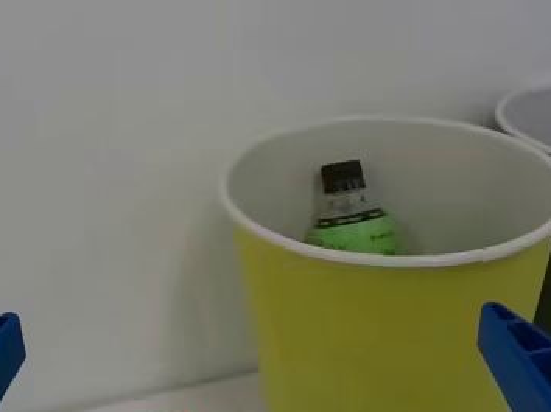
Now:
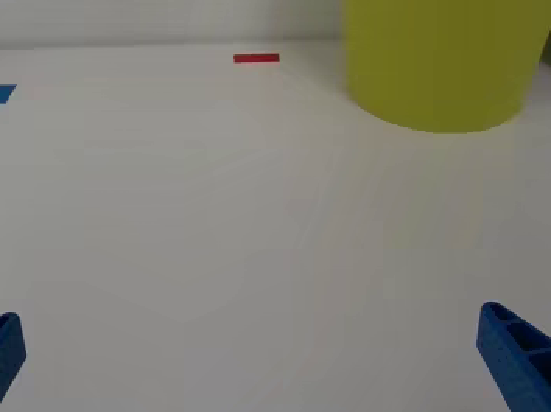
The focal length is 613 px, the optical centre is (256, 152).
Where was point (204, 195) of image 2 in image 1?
out of view
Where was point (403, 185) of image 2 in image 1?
out of view
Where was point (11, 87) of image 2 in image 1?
out of view
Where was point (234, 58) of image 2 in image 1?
out of view
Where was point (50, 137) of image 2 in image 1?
out of view
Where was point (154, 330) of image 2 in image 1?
out of view
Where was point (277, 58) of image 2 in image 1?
out of view
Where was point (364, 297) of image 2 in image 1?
out of view
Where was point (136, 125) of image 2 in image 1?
out of view
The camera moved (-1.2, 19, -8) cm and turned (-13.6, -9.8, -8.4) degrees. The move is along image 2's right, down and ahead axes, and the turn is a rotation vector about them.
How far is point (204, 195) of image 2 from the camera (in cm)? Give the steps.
Same point in image 1: out of view, so can't triangulate
Estimated depth: about 43.8 cm
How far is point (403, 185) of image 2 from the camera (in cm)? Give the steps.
Same point in image 1: out of view, so can't triangulate
Estimated depth: about 44.2 cm
